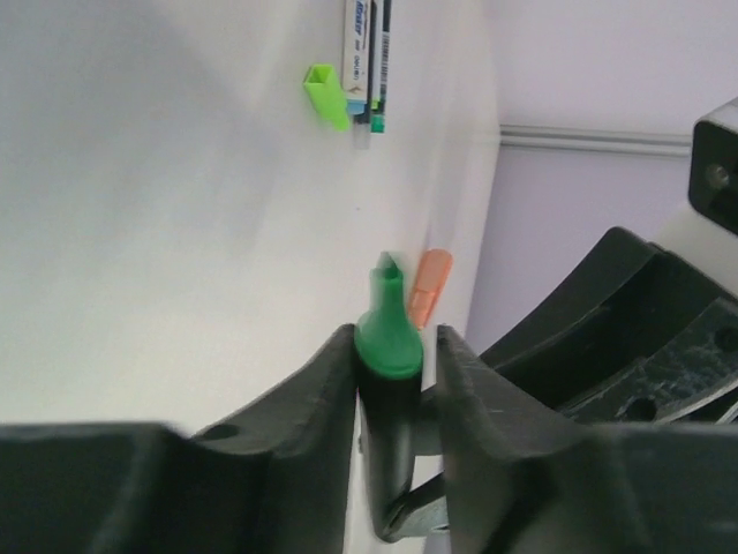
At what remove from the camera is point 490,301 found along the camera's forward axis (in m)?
0.81

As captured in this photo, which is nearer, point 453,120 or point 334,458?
point 334,458

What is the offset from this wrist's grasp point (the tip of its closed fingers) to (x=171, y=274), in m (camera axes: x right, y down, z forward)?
(-0.076, -0.019, 0.025)

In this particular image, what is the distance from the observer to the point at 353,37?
26.1 cm

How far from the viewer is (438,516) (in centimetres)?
14.3

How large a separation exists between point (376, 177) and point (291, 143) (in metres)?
0.11

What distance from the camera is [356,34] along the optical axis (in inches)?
10.33

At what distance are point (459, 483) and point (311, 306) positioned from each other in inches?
7.82

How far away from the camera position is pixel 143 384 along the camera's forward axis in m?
0.17

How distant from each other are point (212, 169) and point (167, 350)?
0.219 feet

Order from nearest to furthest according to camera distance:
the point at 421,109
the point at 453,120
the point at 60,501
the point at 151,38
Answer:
the point at 60,501, the point at 151,38, the point at 421,109, the point at 453,120

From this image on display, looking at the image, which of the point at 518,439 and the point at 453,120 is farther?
the point at 453,120

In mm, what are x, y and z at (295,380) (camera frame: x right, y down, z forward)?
(-15, 21, 103)

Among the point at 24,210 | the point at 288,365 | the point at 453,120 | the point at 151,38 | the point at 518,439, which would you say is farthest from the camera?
the point at 453,120

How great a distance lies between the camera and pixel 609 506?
1.23 inches

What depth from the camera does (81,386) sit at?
5.82 inches

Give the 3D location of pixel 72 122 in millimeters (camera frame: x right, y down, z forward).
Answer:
(-77, -40, 134)

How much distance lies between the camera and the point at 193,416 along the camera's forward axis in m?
0.20

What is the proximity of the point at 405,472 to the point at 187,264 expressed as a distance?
0.344 feet

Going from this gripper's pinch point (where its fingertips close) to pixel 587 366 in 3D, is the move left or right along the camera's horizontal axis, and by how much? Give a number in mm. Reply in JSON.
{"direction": "right", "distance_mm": 71}

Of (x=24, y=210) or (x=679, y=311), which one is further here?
(x=679, y=311)

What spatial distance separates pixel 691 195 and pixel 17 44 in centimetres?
20.7

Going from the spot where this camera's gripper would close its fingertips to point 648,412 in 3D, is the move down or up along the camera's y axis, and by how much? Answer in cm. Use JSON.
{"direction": "down", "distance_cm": 2.2}

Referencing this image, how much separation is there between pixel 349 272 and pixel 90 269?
0.18 meters

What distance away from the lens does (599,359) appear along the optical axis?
17.4 cm

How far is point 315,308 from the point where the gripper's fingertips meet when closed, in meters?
0.14

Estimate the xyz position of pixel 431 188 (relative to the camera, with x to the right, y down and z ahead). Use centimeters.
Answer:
(6.0, -8.3, 46.5)
